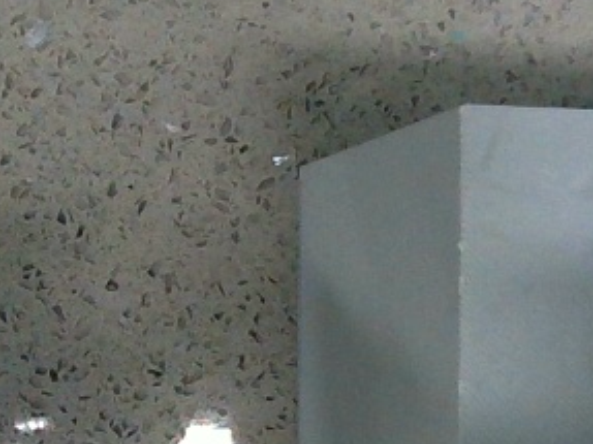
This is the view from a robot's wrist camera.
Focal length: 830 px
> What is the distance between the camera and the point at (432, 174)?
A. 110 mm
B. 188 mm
A. 110 mm
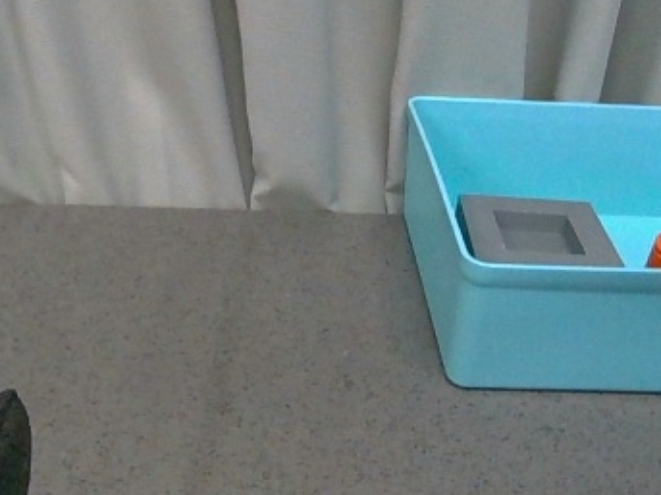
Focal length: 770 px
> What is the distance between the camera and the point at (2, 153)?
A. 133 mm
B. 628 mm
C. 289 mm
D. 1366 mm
B. 628 mm
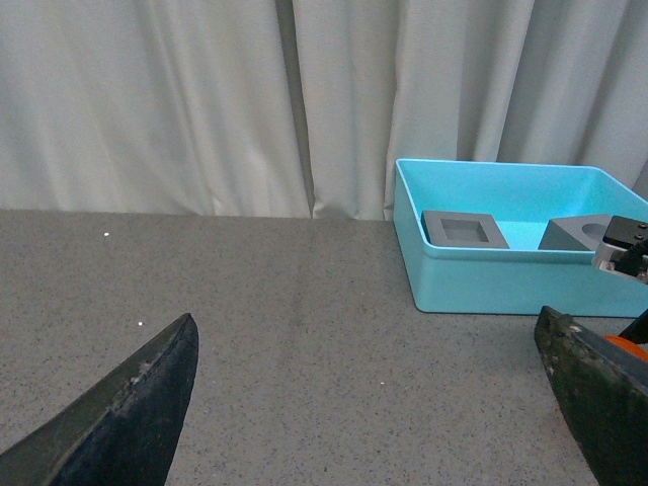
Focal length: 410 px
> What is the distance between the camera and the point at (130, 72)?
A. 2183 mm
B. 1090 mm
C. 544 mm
C. 544 mm
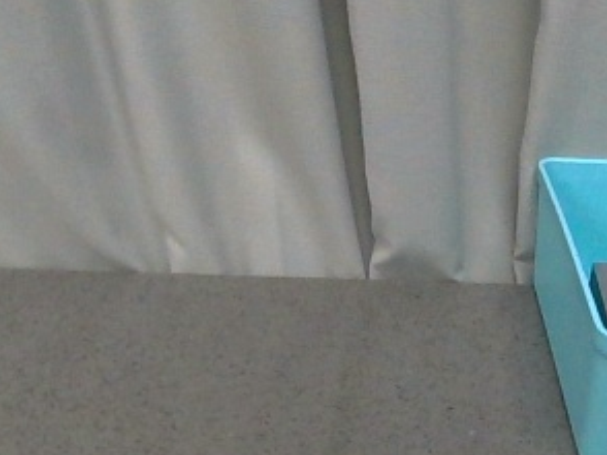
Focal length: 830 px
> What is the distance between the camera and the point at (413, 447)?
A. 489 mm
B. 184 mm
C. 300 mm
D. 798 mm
A. 489 mm
